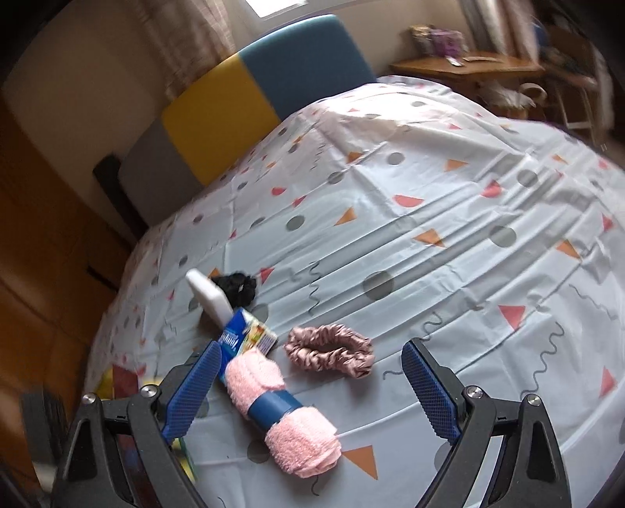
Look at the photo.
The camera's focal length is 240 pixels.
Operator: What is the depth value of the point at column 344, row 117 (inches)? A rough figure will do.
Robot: 15 inches
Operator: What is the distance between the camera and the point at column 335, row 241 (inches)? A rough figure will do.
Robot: 11 inches
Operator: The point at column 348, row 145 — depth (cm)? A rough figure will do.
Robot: 36 centimetres
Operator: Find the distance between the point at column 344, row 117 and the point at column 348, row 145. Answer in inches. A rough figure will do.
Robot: 3 inches
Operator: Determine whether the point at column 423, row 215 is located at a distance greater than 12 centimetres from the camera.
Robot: yes
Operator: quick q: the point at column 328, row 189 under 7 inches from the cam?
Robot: no
